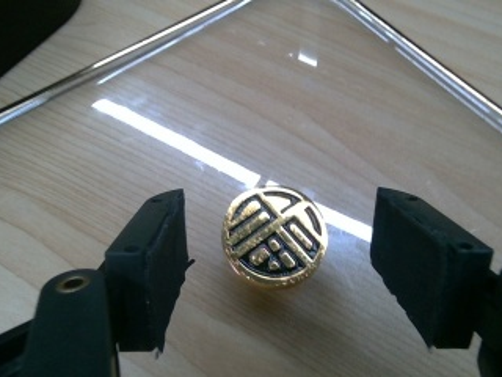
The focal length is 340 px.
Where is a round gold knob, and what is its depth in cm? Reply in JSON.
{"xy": [275, 230], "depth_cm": 11.0}
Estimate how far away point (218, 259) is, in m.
0.131
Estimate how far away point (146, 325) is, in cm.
6.8
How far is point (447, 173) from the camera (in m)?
0.149
